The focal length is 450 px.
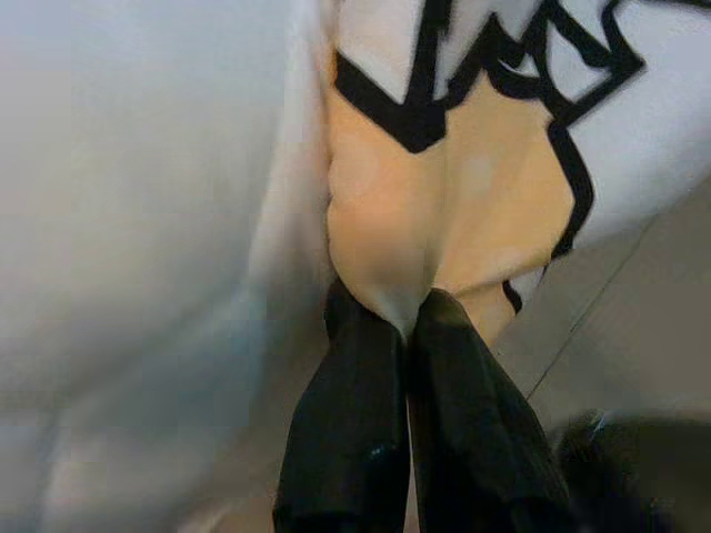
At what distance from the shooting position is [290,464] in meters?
0.060

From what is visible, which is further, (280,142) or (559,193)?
(559,193)

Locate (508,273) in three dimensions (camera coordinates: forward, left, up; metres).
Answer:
(0.106, -0.035, -0.001)

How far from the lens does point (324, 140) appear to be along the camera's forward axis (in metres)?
0.079

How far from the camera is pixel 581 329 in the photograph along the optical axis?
746 mm

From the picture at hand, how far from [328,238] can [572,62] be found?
0.077 meters

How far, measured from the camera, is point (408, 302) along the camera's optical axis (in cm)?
7.7

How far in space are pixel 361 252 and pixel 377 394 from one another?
24mm

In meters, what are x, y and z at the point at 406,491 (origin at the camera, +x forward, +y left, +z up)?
(0.064, -0.007, -0.031)

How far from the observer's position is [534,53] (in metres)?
0.104

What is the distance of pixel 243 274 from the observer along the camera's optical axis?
0.266 feet

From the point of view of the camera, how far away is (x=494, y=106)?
97mm

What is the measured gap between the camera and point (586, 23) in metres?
0.108

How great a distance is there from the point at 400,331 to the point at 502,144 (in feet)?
0.173

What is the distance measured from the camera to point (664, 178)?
0.394ft

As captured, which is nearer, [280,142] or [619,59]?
[280,142]

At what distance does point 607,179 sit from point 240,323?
92mm

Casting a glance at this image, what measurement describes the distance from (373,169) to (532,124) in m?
0.052

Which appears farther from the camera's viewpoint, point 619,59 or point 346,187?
point 619,59

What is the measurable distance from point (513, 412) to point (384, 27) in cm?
6.2

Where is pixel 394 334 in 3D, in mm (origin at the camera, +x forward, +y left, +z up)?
(72, -6, -10)
